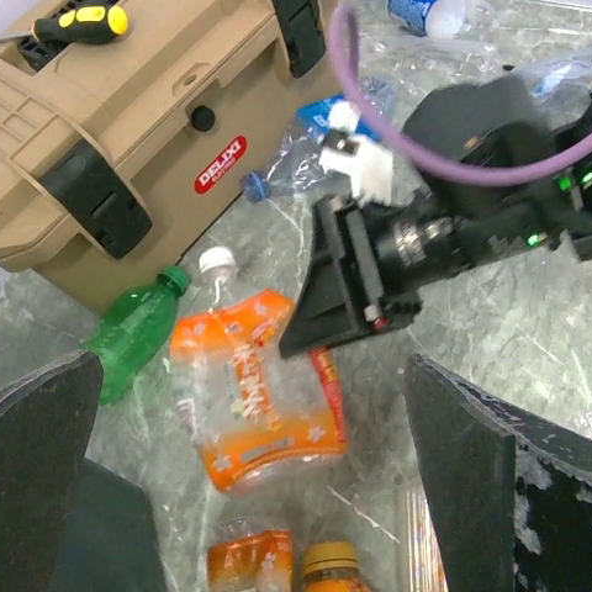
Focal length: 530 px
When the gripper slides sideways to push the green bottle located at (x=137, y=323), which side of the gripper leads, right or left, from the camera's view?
Left.

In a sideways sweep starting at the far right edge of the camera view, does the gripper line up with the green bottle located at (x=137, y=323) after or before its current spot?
After.

